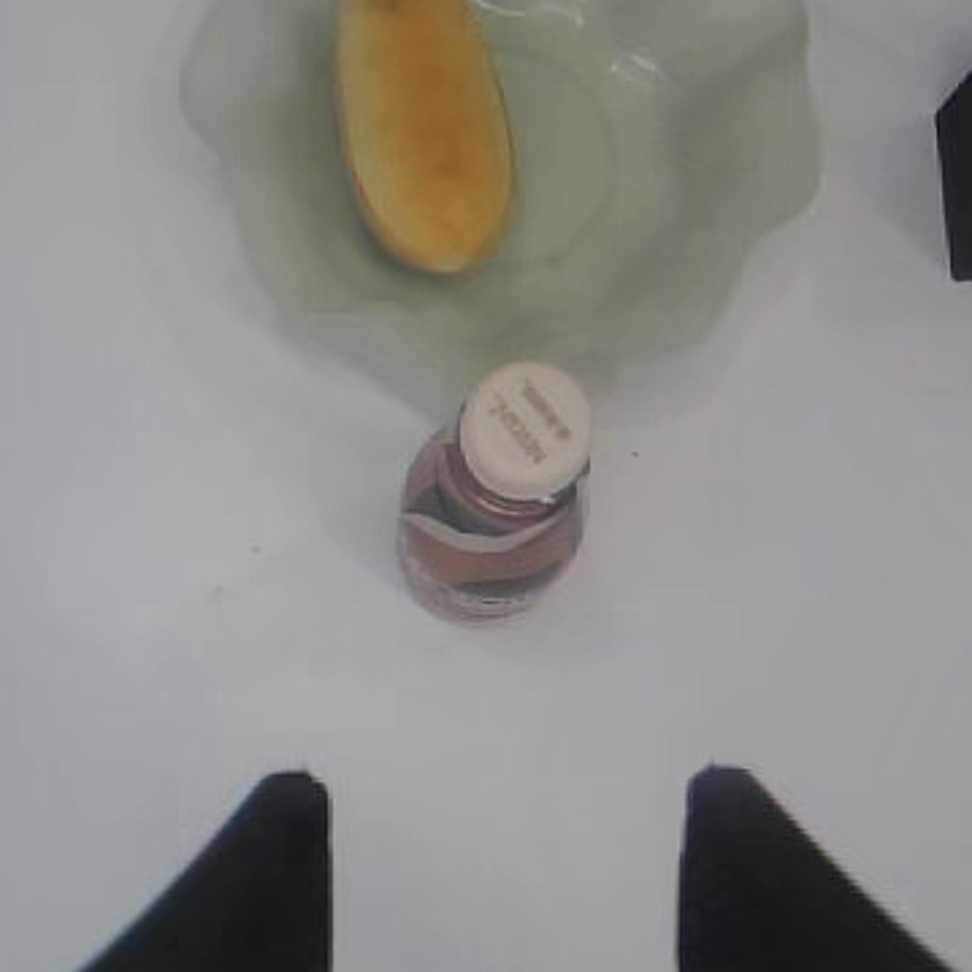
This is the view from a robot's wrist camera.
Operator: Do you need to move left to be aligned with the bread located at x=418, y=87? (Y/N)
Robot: Y.
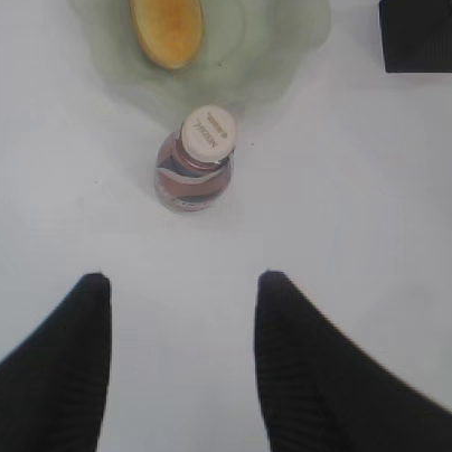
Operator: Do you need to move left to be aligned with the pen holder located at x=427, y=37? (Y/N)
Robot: N.
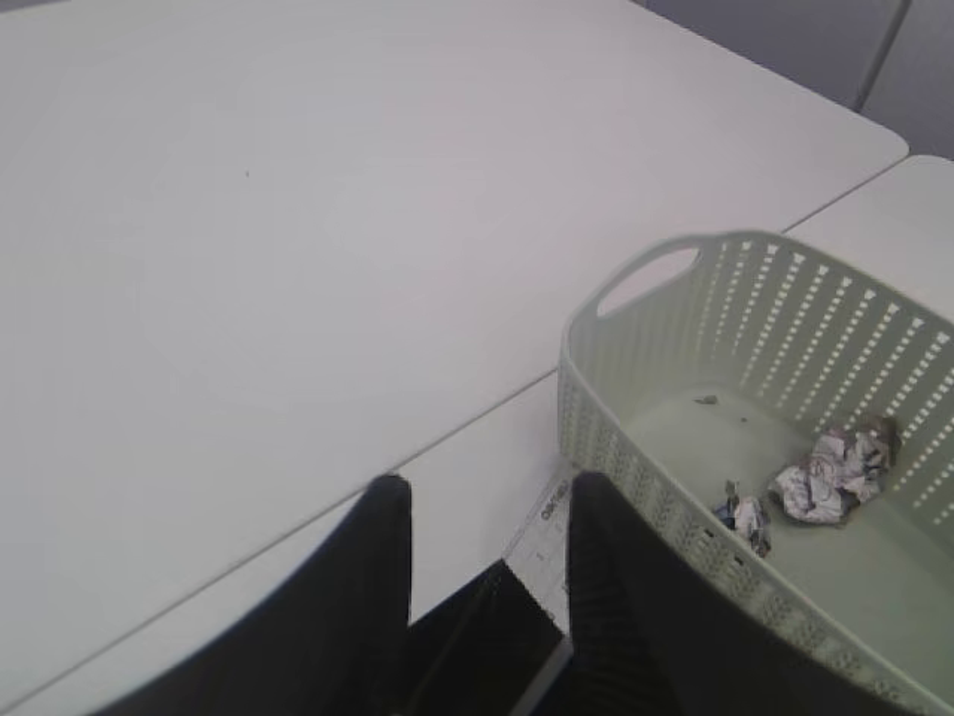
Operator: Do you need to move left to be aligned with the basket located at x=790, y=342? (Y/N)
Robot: N.
